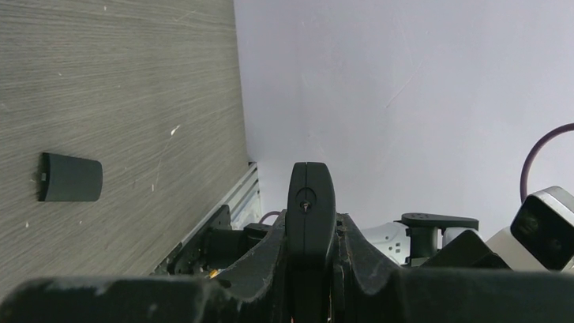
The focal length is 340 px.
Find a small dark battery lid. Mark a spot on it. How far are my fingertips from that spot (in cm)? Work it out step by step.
Where the fingertips would meet: pixel (315, 216), depth: about 14.9 cm
Small dark battery lid: pixel (70, 175), depth: about 28.3 cm
Ahead = object depth - fingertip depth = 28.3 - 14.9 = 13.4 cm
Right of the fingertips: about -20.8 cm
Down from the fingertips: about -1.7 cm
Straight-line distance = sqrt(ahead^2 + right^2 + down^2) = sqrt(13.4^2 + (-20.8)^2 + (-1.7)^2) = 24.8 cm
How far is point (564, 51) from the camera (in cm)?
67.1
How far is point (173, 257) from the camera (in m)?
0.457
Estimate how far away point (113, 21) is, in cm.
33.8
